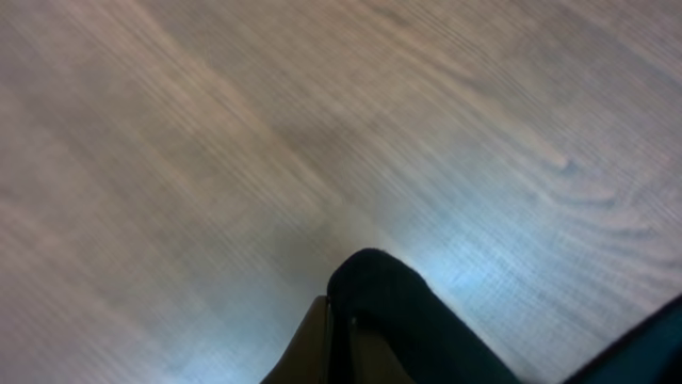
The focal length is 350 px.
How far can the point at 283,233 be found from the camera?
0.237 m

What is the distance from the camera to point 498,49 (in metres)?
0.241

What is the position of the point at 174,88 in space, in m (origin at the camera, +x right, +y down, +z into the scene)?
(-0.122, -0.076, 0.250)

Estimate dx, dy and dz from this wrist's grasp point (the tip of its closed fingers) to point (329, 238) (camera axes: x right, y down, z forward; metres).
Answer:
(-0.007, -0.003, 0.140)

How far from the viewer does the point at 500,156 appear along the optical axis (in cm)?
23.4

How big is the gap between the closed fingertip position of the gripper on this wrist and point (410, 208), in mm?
149

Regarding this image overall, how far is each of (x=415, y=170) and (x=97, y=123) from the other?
0.760ft

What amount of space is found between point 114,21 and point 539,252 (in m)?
0.346

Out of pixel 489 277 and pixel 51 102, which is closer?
pixel 489 277

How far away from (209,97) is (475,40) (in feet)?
0.635

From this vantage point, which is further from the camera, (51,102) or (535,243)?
(51,102)

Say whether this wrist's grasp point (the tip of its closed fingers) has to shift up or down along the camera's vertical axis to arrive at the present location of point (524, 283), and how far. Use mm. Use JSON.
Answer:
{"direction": "down", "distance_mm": 26}

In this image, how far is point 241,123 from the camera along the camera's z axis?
24.5 cm

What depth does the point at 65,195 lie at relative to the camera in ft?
0.812

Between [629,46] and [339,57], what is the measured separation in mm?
201

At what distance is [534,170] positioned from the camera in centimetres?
23.2

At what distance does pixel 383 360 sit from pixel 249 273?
189 mm

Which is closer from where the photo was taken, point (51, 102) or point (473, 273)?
point (473, 273)

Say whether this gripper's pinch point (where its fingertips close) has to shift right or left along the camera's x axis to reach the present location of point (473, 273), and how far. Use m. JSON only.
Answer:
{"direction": "right", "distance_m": 0.088}

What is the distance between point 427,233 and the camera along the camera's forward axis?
0.232 meters

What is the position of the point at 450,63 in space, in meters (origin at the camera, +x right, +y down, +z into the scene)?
(0.076, -0.091, 0.242)

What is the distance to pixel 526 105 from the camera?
23.7 cm

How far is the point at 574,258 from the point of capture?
0.226 m

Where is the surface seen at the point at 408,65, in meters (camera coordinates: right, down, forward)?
(0.047, -0.089, 0.243)
